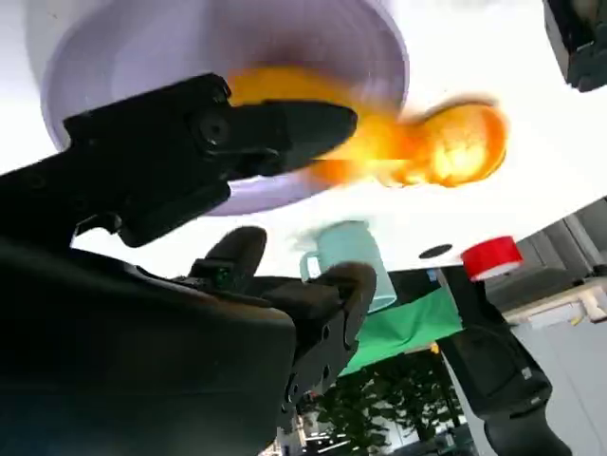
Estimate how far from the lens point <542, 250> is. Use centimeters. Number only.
182.2
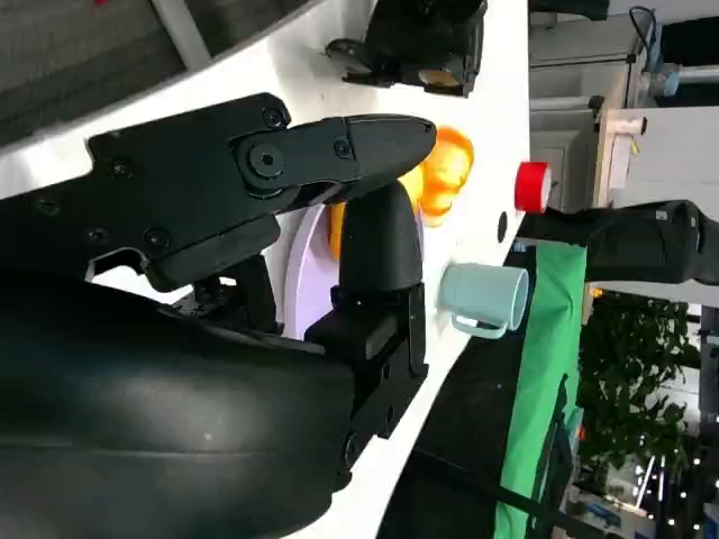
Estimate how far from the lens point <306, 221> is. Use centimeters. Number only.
28.5
